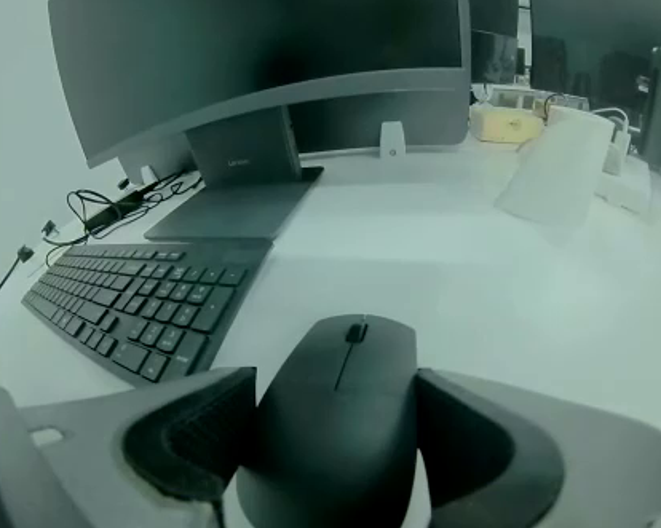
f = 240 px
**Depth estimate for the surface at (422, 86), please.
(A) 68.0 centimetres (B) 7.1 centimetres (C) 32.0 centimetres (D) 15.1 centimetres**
D

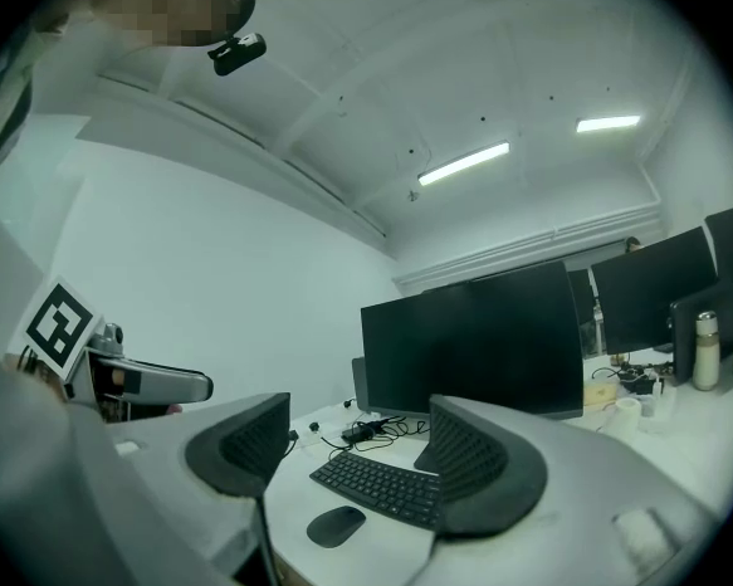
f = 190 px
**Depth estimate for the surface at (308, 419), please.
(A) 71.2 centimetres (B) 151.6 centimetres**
A

